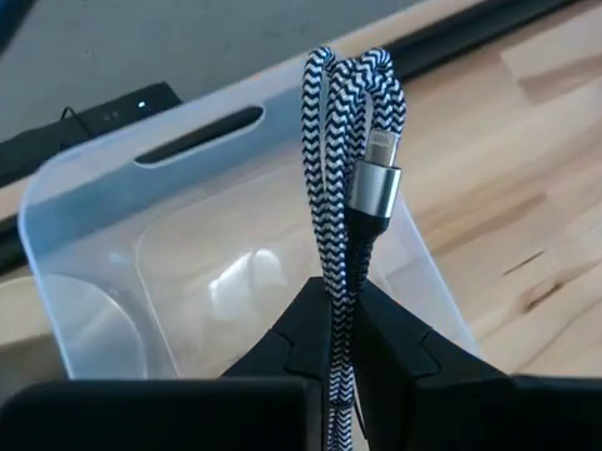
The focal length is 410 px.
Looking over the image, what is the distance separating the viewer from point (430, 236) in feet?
0.746

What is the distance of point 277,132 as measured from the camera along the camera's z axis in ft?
0.650

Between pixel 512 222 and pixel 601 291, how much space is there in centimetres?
6.1

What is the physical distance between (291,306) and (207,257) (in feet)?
0.461

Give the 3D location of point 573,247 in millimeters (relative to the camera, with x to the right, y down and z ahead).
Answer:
(155, 12, 228)

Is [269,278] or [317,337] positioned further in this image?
[269,278]

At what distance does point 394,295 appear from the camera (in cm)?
22.0

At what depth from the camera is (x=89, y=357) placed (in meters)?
0.180

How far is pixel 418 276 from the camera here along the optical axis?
223 mm

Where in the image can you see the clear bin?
[228, 268]

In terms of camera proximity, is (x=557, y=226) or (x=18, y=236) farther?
(x=557, y=226)

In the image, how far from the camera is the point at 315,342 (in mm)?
69

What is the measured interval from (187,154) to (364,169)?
114mm

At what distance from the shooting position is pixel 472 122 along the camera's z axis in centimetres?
24.1

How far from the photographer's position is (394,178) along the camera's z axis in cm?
8.9

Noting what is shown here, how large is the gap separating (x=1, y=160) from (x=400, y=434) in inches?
26.84

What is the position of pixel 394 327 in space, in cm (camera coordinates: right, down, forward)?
(1.7, 1.9, 7.5)

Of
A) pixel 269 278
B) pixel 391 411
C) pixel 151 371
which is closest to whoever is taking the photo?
pixel 391 411
